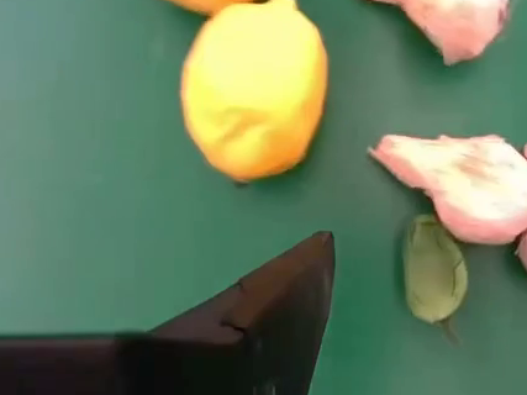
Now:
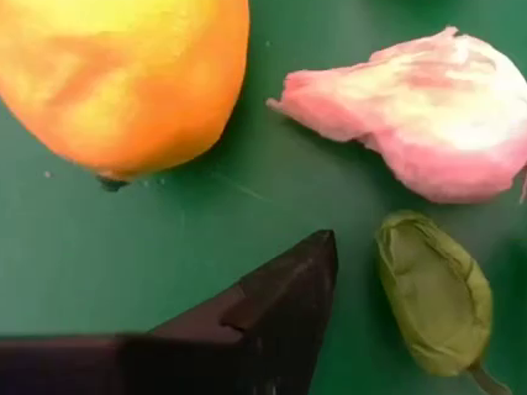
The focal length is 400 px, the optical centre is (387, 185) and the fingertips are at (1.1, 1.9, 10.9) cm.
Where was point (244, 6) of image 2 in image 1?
[325, 76]
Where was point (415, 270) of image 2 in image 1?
[424, 254]
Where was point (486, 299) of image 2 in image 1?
[463, 283]
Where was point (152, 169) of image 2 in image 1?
[263, 177]
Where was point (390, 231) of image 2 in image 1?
[417, 225]
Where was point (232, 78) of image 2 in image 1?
[314, 119]
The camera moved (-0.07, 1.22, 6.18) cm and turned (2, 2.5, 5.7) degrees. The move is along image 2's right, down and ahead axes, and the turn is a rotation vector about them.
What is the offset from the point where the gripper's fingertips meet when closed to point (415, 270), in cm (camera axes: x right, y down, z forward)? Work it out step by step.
Match in image 1: (424, 254)
Lens distortion: small
With the camera's turn undone = (424, 254) rotated by (-2, -2.5, -5.7) degrees = (414, 265)
Shift in y = 265 − 270 = -5 px, too small to triangulate
Depth ≈ 11.1 cm
Right of the camera = (x − centre x) × depth ÷ focal length = (415 − 387) × 11.1 ÷ 400 = 0.8 cm
Down from the camera = (y − centre y) × depth ÷ focal length = (270 − 185) × 11.1 ÷ 400 = 2.4 cm
Offset = (right, down, depth) − fingertips = (0.8, 2.4, 11.1) − (1.1, 1.9, 10.9) = (-0.3, 0.5, 0.2) cm
Between the fingers? yes
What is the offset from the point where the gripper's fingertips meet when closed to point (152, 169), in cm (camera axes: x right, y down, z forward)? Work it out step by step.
Match in image 1: (263, 177)
Lens distortion: small
With the camera's turn undone = (263, 177) rotated by (-2, -2.5, -5.7) degrees = (244, 204)
Shift in x = 244 − 152 = 92 px
Pixels from centre = 244 − 387 = -143 px
Depth = (focal length × move right − pixels from centre × move ahead) ÷ shift = (400 × (-0.07) − (-143) × 6.18) ÷ 92 = (-28 − (-883.74)) ÷ 92 = 855.74 ÷ 92 = 9.3 cm
Right of the camera = (x − centre x) × depth ÷ focal length = (152 − 387) × 9.3 ÷ 400 = -5.5 cm
Down from the camera = (y − centre y) × depth ÷ focal length = (169 − 185) × 9.3 ÷ 400 = -0.4 cm
Offset = (right, down, depth) − fingertips = (-5.5, -0.4, 9.3) − (1.1, 1.9, 10.9) = (-6.6, -2.3, -1.6) cm
Between the fingers? no
